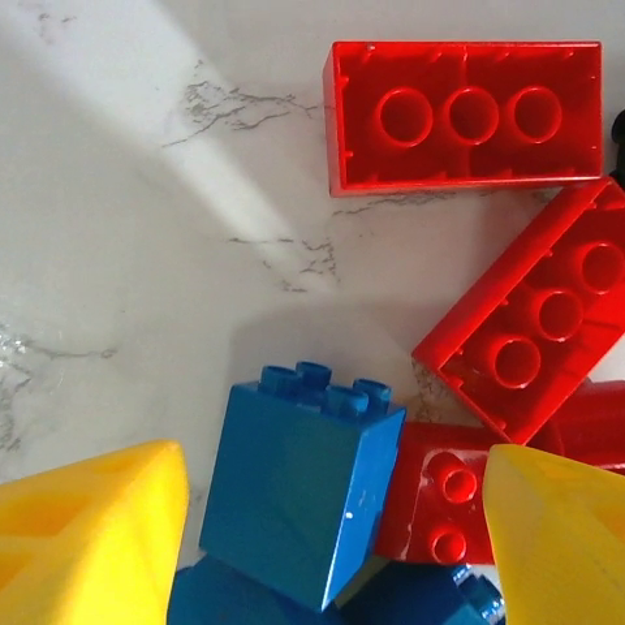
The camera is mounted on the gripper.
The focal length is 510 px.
> Between the blue lego @ [309, 443] and the small blue brick @ [210, 593], what's the distance (millimeters)? A rough figure will do.
48
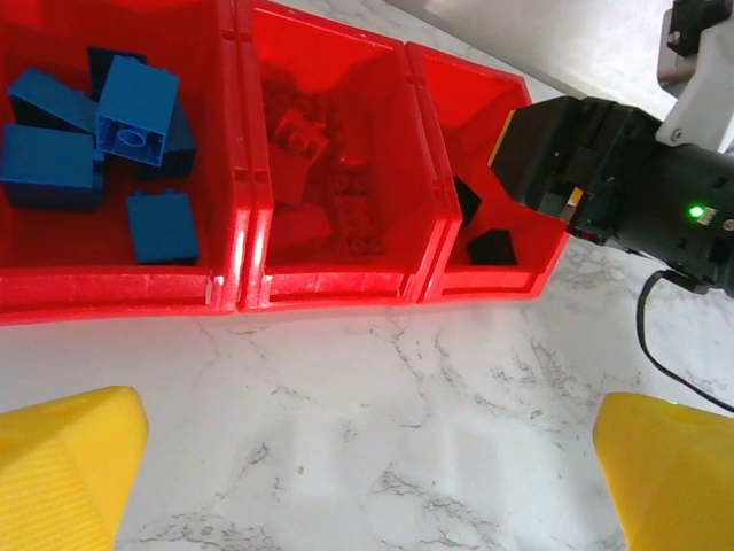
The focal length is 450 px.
> Between the small blue lego @ [179, 155] and the blue brick @ [139, 94], what's the distance (millimeters)? A rough figure will do.
47
